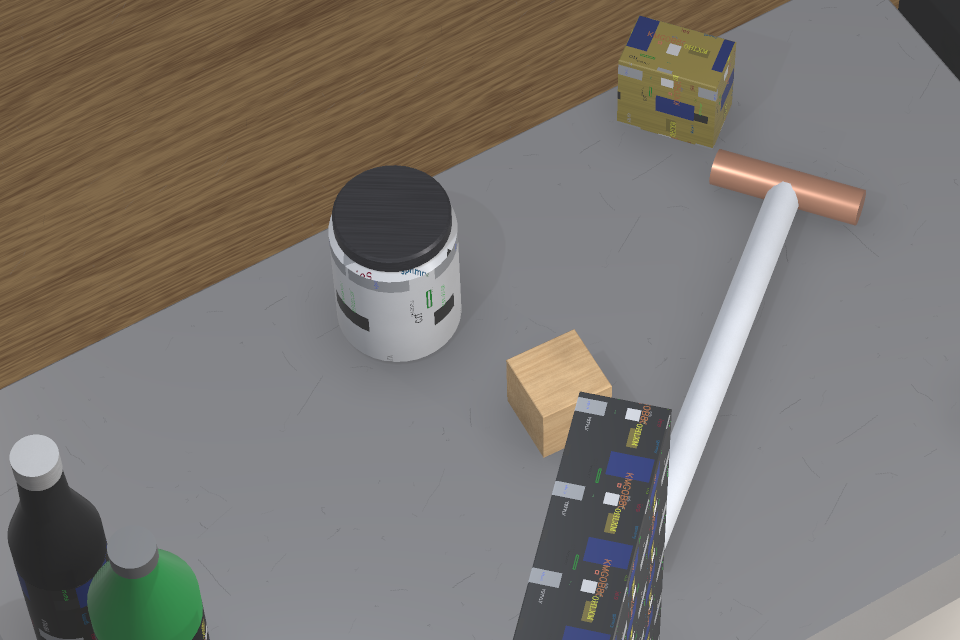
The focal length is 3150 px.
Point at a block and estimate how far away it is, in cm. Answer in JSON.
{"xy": [552, 388], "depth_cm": 213.9}
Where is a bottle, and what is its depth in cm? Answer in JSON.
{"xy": [53, 542], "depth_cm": 195.7}
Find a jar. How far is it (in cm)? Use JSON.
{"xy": [395, 263], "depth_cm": 211.5}
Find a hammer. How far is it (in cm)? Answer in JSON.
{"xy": [745, 295], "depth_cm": 221.1}
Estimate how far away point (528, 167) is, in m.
2.308
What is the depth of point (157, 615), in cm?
192.6
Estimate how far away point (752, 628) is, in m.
2.094
